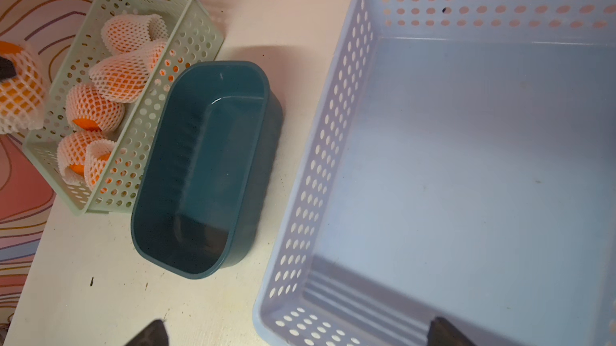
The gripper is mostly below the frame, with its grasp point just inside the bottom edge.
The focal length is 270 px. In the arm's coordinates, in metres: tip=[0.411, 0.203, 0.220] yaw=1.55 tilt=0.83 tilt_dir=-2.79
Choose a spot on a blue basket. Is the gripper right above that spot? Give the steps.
Blue basket: at (494, 199)
Going straight down, the gripper lands at: (376, 290)
Error right in the image ≈ 0.114 m
Error up in the image ≈ 0.078 m
Image right, in the arm's axes = (cos(yaw), sin(yaw)) = (cos(1.55), sin(1.55)) = (0.021, 1.000)
Image up, in the arm's axes = (-sin(yaw), cos(yaw)) = (-1.000, 0.021)
Move = error right × image right + error up × image up = 0.114 × (0.021, 1.000) + 0.078 × (-1.000, 0.021) = (-0.076, 0.116) m
New position = tip + move = (0.411, 0.203) + (-0.076, 0.116) = (0.335, 0.319) m
Distance to move = √((-0.076)² + 0.116²) = 0.139 m
Lined up (within 0.02 m)? 0.139 ≥ 0.02, so no
